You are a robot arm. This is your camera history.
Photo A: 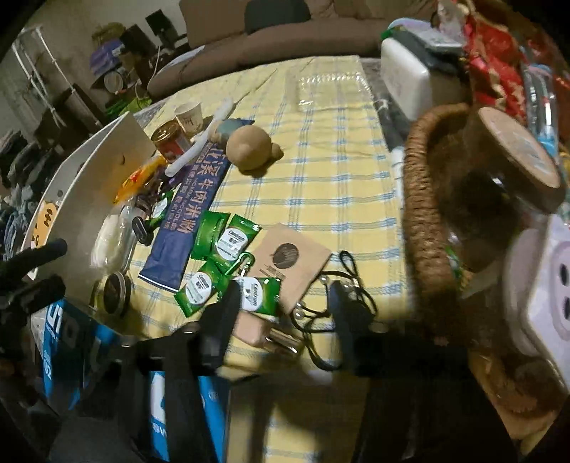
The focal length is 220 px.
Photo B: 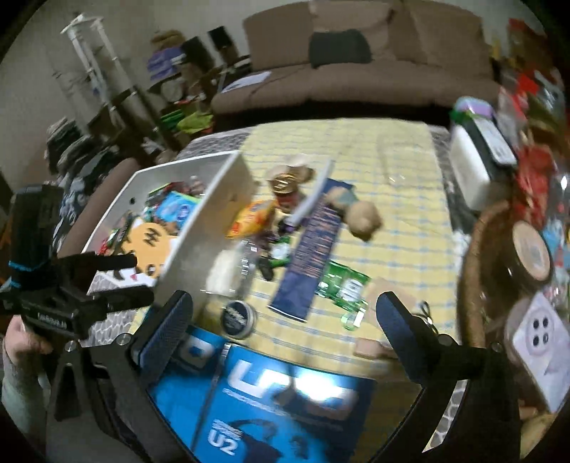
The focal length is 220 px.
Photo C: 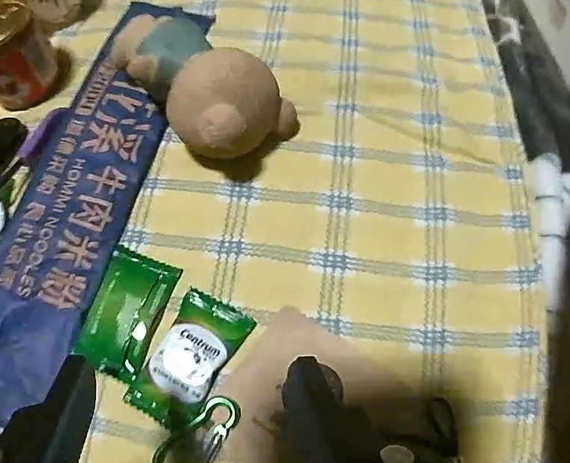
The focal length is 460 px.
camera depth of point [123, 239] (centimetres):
20.9
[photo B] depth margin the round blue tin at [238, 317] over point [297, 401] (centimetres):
12.0
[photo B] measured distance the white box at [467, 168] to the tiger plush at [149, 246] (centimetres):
55.7
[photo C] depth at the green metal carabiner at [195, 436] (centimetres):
16.9
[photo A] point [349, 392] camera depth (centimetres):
12.3
